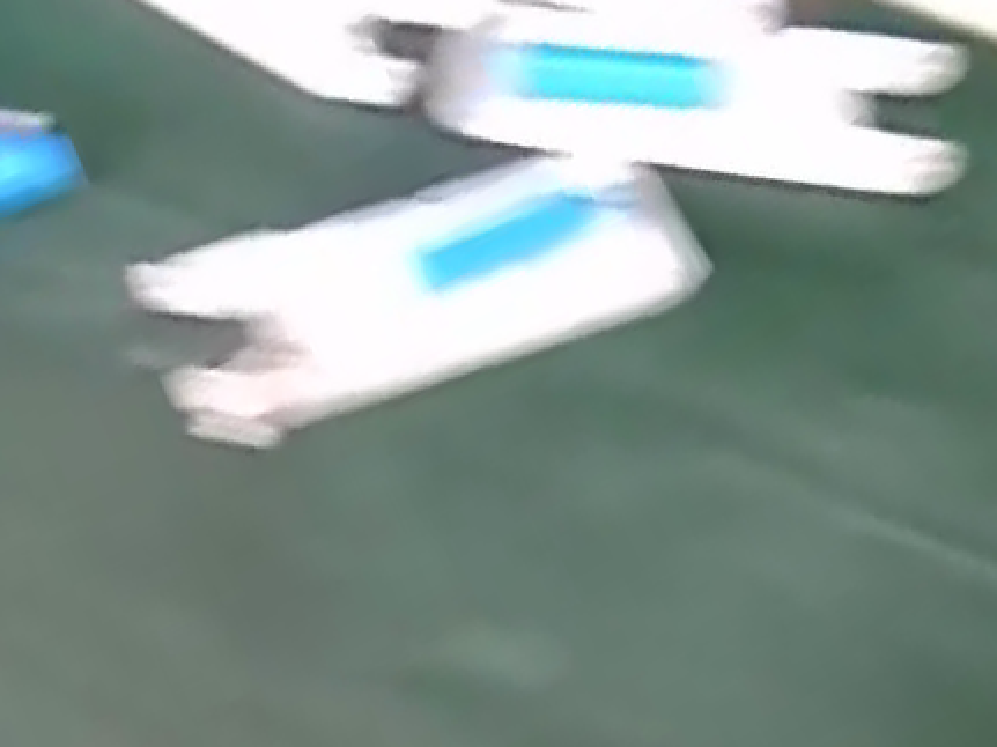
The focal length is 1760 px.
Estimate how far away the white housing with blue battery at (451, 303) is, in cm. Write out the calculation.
Opposite edges: (163, 377), (689, 228)
Physical size ≈ 11.9 cm
Size in the image = √((689 - 163)² + (377 - 228)²) = 547 px
Distance = focal length × physical size / size in the image = 1760 × 11.9 / 547 = 38.3 cm
